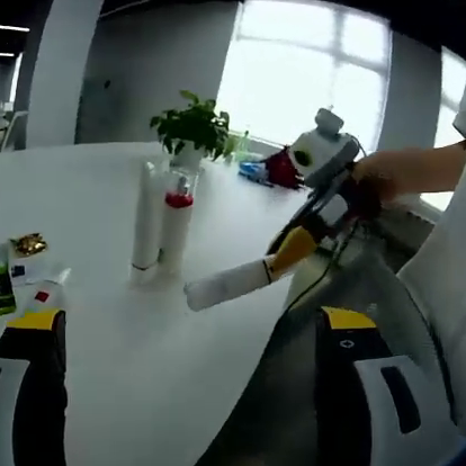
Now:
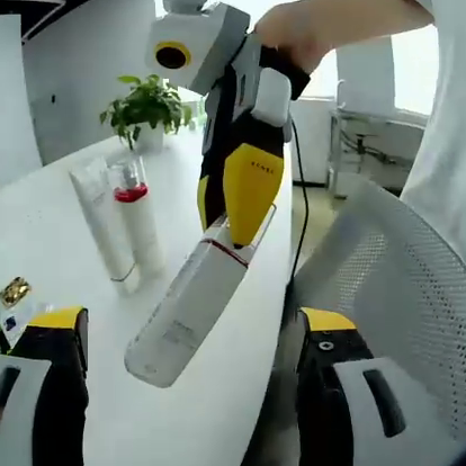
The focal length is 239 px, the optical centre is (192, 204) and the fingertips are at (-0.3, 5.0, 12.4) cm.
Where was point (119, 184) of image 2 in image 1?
[173, 188]
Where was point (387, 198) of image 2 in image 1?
[386, 272]
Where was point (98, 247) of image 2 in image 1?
[136, 235]
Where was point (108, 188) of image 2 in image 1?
[164, 188]
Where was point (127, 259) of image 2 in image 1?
[154, 254]
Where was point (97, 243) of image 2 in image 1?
[136, 231]
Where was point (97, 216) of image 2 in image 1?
[149, 208]
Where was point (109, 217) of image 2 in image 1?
[154, 214]
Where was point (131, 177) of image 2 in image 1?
[184, 186]
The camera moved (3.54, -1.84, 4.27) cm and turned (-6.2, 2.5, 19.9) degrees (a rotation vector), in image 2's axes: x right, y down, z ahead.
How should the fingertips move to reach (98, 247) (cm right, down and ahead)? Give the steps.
In image 1: (136, 235)
Lens distortion: too large to triangulate
Depth ≈ 25.8 cm
Right of the camera ≈ -10.8 cm
Down from the camera ≈ 4.9 cm
Offset = (right, down, depth) - fingertips = (-10.8, 4.9, 25.8) - (-0.3, 5.0, 12.4) = (-10.5, -0.1, 13.4) cm
Would closing now pinch that exact spot? no
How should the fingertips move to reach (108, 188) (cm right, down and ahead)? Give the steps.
In image 1: (164, 188)
Lens distortion: too large to triangulate
Depth ≈ 25.9 cm
Right of the camera ≈ -9.5 cm
Down from the camera ≈ -1.8 cm
Offset = (right, down, depth) - fingertips = (-9.5, -1.8, 25.9) - (-0.3, 5.0, 12.4) = (-9.2, -6.8, 13.5) cm
Would closing now pinch that exact spot? no
